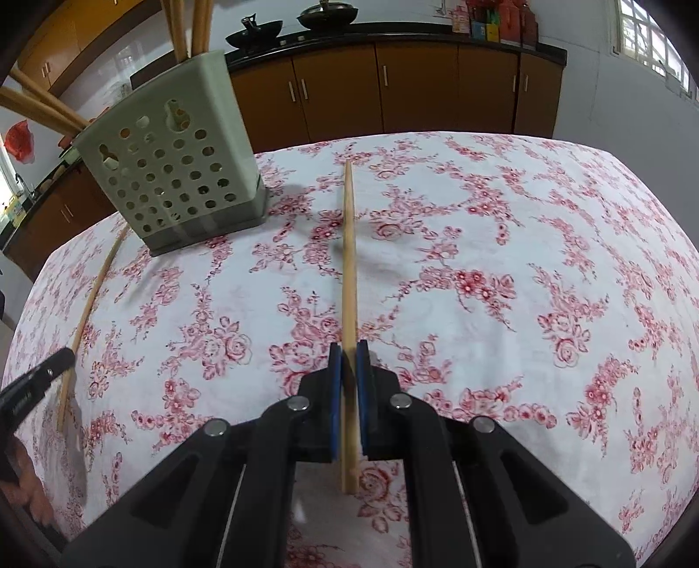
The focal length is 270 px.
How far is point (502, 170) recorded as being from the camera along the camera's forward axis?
226mm

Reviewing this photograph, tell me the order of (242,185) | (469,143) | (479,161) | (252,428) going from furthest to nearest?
(469,143) → (479,161) → (242,185) → (252,428)

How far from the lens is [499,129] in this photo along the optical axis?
1184 millimetres

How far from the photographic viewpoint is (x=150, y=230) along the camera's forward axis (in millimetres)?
190

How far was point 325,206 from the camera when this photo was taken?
211 mm

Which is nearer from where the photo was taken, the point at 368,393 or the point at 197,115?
the point at 368,393

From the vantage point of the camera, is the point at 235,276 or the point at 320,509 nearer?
the point at 320,509

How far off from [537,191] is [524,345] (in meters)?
0.171

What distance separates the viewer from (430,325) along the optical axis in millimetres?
136

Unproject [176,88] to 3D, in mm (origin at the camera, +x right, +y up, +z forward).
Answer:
(-105, 120, 105)

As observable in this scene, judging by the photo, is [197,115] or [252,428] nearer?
[252,428]

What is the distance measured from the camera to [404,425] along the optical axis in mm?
71

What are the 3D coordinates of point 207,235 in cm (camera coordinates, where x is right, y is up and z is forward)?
(-12.1, 4.3, 20.6)

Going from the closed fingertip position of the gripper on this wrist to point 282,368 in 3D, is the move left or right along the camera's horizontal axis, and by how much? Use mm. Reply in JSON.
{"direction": "left", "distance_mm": 35}

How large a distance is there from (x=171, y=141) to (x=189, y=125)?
0.061 ft

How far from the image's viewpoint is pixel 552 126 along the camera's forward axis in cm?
111.5

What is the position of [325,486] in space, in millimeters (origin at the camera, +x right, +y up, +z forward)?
(-10, -88, 94)

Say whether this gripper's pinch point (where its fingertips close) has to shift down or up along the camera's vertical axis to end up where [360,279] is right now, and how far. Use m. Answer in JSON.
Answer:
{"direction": "up", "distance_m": 0.040}

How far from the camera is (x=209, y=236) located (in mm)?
207

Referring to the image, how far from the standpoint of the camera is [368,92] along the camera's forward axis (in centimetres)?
103.9

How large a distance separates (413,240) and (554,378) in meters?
0.124

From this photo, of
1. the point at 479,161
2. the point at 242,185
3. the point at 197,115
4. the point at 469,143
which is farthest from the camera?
the point at 469,143

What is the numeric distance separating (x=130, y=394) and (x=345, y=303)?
16.0 cm

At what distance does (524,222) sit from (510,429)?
0.511 ft

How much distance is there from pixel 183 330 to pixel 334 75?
1.274 metres

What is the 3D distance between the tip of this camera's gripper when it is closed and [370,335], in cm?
1.7

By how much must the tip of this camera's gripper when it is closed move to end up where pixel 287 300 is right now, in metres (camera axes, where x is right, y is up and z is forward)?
(-0.038, 0.028, 0.028)
